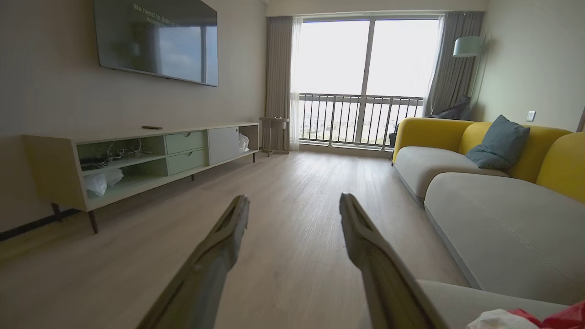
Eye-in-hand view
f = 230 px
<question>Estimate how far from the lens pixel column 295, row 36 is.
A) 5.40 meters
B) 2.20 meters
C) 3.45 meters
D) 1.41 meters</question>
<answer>C</answer>
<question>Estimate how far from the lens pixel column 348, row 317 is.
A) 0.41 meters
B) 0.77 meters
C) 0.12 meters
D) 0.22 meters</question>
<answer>B</answer>
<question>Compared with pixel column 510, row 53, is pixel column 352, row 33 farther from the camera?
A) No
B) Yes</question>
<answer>B</answer>
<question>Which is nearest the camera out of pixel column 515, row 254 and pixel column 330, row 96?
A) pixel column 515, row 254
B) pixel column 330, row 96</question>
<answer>A</answer>
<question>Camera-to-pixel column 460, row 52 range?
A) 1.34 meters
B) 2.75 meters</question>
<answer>B</answer>
